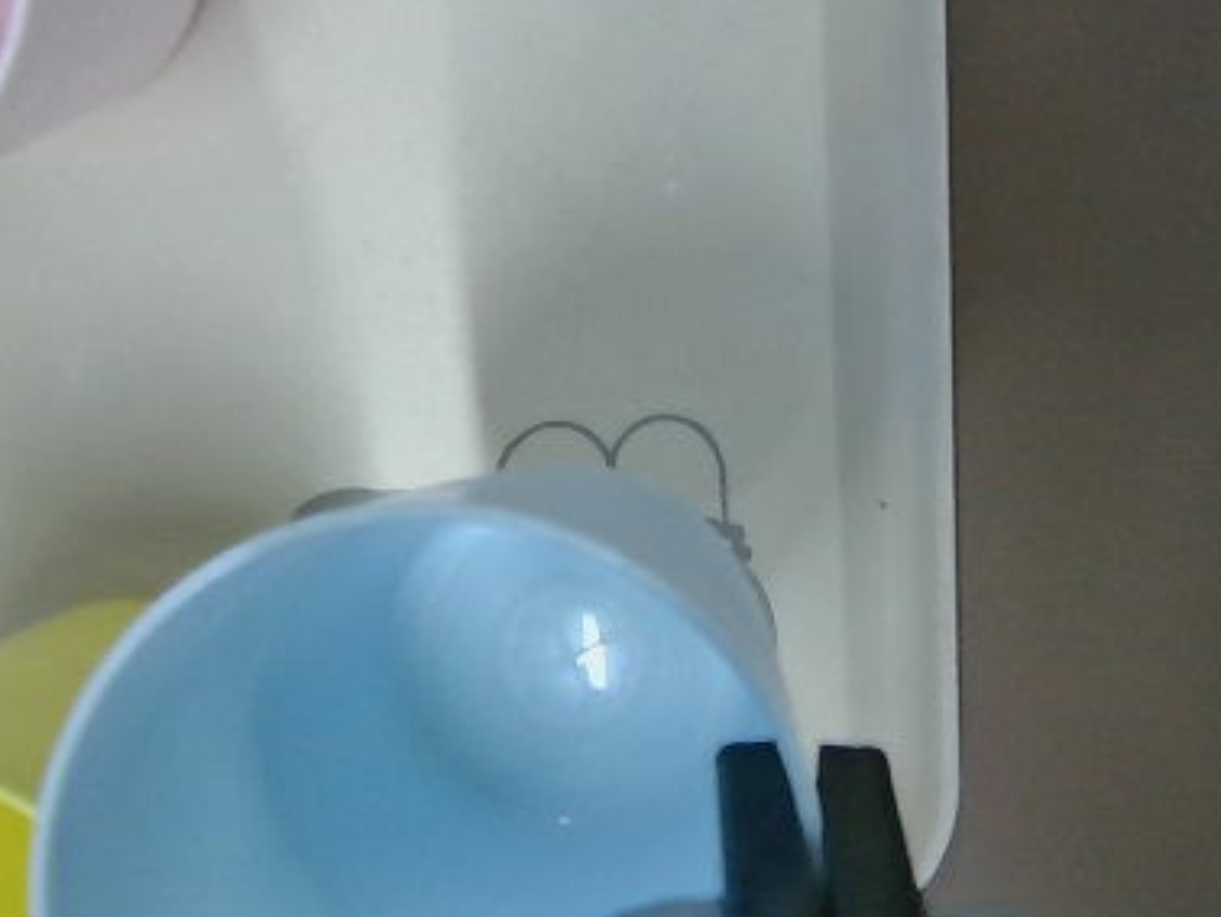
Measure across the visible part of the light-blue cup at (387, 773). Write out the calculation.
Actual size ~ 7.4 cm
Opposite edges: (36, 842), (783, 697)
Apparent size = sqrt((783 - 36)**2 + (842 - 697)**2) = 761 px
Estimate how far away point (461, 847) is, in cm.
20.3
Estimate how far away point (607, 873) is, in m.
0.200
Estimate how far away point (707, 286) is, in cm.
25.9
